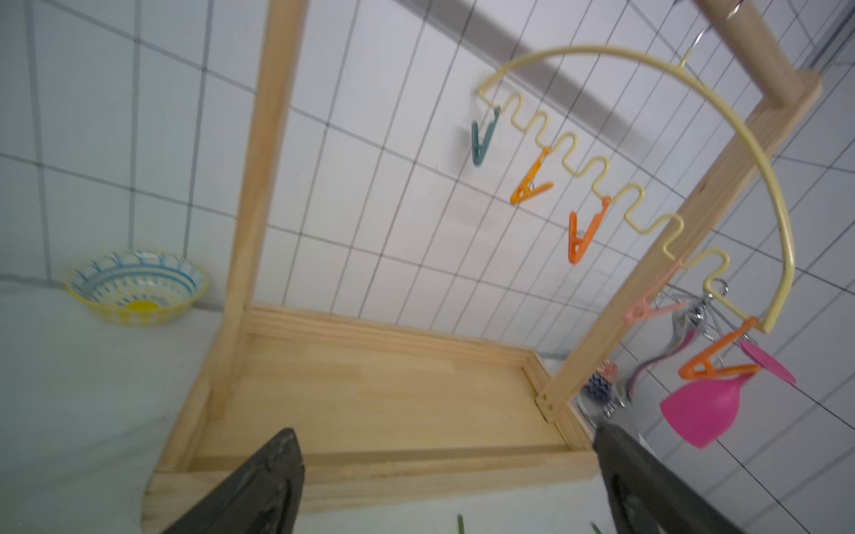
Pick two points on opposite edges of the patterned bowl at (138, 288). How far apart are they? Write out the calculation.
Real span ~ 8.3 cm
Edges: (136, 251), (136, 325)
Span in pixels = 325 - 251 = 74 px
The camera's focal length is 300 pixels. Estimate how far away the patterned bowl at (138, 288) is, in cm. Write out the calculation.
Distance = focal length * real span / span in pixels = 300 * 8.3 / 74 = 33.6 cm
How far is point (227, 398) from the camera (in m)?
0.317
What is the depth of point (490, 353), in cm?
59.9
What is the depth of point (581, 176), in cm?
56.1
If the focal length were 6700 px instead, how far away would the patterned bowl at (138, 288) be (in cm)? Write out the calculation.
Distance = focal length * real span / span in pixels = 6700 * 8.3 / 74 = 751.5 cm
